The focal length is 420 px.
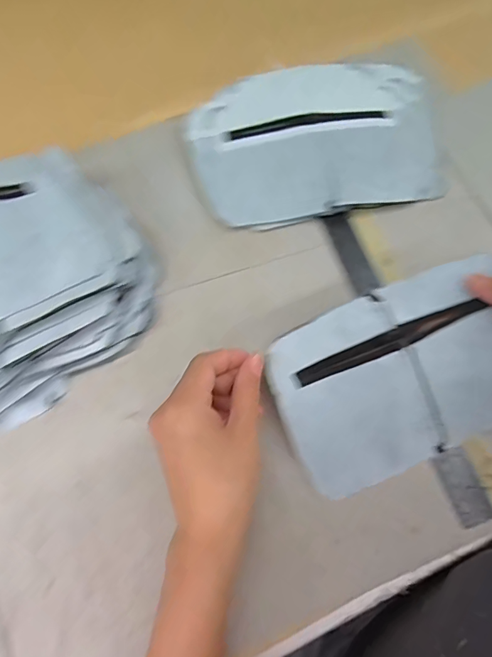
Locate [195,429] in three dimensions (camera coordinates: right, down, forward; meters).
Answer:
(-0.030, 0.059, 0.247)

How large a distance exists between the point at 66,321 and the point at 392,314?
246 mm

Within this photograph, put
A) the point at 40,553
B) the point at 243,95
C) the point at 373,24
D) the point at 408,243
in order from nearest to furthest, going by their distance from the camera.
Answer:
the point at 40,553, the point at 408,243, the point at 243,95, the point at 373,24

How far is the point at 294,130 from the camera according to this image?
15.20 inches

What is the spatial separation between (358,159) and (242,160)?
0.106 m

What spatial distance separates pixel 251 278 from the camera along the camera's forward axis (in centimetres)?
37.5

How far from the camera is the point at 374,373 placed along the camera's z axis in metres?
0.315

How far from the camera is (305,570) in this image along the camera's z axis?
29.4 cm

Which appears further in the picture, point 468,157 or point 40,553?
point 468,157

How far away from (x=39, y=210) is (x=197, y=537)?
0.255 metres

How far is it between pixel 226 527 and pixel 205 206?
0.277 meters

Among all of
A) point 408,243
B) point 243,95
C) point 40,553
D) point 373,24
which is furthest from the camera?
point 373,24

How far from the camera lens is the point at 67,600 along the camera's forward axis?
293mm

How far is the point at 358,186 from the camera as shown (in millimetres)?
382

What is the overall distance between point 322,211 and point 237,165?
9.0 cm

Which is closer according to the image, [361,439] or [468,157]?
[361,439]

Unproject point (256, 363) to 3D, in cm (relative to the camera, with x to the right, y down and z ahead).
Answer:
(0.7, 2.4, 29.0)

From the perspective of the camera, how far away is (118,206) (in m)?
0.366

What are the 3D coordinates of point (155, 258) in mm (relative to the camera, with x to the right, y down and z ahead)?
(-80, -62, 370)

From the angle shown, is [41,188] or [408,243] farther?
[408,243]

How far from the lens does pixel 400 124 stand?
396 millimetres

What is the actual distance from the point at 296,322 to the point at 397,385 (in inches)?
4.00

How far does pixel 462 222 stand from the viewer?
38.5 centimetres
